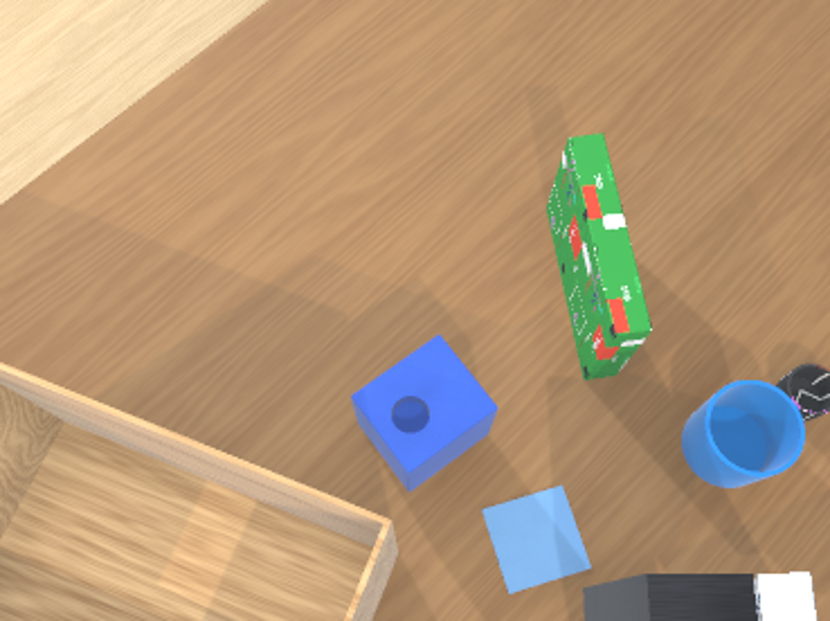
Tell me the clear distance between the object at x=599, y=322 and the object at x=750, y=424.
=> 5.2 cm.
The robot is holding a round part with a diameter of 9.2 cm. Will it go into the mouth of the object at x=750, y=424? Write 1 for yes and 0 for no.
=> 0
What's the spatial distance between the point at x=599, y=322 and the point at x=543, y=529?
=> 13.0 cm.
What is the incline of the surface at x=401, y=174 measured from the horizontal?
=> 0 deg.
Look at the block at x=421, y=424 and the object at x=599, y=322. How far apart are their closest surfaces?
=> 7.2 cm.
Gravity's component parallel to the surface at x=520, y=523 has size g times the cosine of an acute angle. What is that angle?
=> 90 deg.
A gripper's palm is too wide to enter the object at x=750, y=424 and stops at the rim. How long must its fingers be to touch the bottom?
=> 4.4 cm.
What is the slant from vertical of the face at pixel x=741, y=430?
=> 90 deg.
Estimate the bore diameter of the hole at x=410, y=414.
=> 2.1 cm.
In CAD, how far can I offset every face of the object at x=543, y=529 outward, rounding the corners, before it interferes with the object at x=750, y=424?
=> 8.0 cm.
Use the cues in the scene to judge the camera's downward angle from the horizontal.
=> 68 deg.
